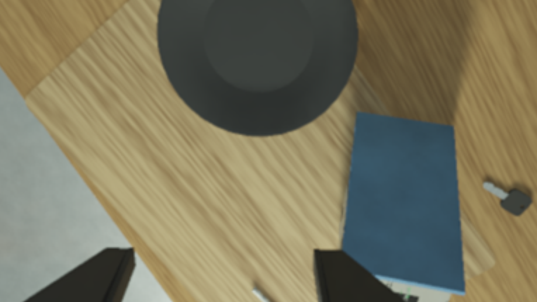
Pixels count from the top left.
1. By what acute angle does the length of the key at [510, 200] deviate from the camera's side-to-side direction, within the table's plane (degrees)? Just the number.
30
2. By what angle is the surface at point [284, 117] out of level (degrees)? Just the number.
27
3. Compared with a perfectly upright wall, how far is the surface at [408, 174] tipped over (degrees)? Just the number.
29
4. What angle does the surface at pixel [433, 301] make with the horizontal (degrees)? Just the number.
0
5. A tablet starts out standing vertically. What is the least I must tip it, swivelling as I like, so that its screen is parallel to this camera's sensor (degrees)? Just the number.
67
